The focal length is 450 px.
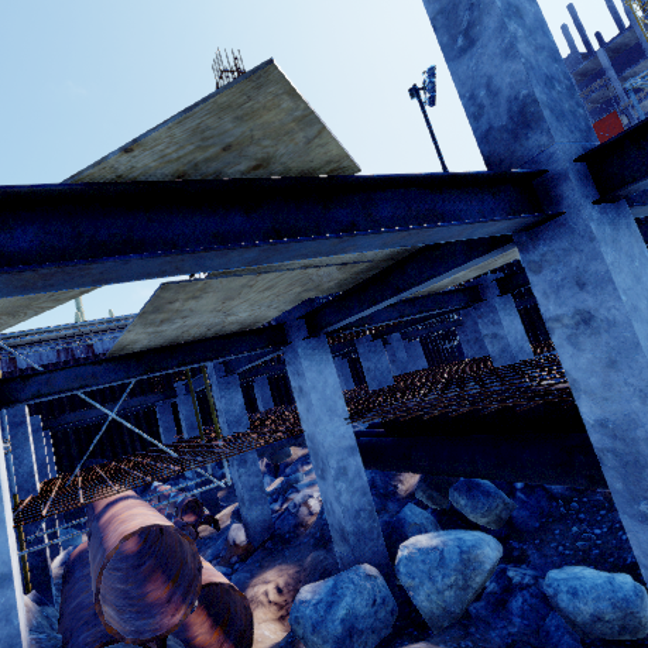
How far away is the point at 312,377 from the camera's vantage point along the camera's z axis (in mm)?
7687

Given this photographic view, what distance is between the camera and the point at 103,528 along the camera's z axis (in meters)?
6.87

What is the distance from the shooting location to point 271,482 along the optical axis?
58.4 feet

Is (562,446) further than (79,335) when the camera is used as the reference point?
No

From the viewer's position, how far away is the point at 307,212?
260cm

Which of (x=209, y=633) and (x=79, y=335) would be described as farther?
(x=79, y=335)

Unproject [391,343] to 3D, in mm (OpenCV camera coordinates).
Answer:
(3049, 830, 21393)

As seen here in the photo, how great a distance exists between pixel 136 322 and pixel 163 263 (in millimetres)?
2967

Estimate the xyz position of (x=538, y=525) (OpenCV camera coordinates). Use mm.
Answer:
(3303, 3111, 7583)

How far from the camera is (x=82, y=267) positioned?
72.0 inches

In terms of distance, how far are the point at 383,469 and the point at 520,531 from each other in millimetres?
2915

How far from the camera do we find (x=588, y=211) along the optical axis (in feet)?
11.4

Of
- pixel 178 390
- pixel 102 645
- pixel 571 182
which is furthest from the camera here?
pixel 178 390

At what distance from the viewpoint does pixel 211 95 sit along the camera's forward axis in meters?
1.60

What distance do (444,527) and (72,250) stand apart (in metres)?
8.48

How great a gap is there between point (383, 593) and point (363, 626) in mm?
513

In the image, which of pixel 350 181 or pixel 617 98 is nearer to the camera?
pixel 350 181

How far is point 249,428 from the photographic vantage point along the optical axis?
38.8 ft

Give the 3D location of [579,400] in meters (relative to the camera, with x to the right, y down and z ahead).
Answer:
(1.99, 0.58, 3.79)

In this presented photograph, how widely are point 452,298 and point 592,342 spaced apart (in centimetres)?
656

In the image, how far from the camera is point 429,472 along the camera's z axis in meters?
8.66

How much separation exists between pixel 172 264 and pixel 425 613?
6.02 m

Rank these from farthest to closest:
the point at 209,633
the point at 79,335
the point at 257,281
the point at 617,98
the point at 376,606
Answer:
the point at 617,98
the point at 79,335
the point at 209,633
the point at 376,606
the point at 257,281
